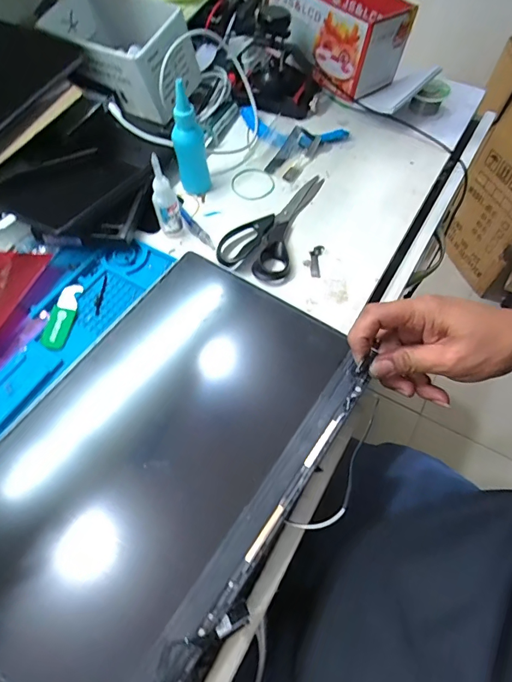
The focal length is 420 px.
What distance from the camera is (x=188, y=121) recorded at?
442 mm

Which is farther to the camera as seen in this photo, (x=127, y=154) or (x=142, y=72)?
(x=127, y=154)

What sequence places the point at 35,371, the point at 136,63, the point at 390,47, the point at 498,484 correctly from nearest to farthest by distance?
the point at 35,371 < the point at 136,63 < the point at 390,47 < the point at 498,484

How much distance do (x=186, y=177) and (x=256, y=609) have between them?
0.441m

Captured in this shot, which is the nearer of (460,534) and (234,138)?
(460,534)

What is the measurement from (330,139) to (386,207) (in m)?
0.134

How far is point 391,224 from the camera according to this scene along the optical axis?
479 millimetres

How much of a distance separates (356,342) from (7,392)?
30.6 cm

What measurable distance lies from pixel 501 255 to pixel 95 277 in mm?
1127

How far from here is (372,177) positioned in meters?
0.522

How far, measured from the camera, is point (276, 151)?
54.3 cm

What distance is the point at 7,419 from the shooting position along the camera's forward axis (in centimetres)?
36.6

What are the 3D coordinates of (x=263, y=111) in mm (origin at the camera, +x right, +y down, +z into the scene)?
(10, -326, 597)

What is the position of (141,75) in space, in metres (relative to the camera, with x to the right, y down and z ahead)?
(-0.139, -0.321, 0.510)

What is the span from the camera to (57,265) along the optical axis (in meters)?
0.453

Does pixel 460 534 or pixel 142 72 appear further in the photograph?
pixel 142 72

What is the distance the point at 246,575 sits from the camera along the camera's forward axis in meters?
0.293

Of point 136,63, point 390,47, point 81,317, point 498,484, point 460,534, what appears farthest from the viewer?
point 498,484

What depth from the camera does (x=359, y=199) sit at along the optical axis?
504 mm

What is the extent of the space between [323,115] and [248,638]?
609 mm

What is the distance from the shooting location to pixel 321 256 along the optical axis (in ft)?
1.487

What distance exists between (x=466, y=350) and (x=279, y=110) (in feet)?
1.409

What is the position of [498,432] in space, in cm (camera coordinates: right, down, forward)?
(61.1, 23.2, 106.2)
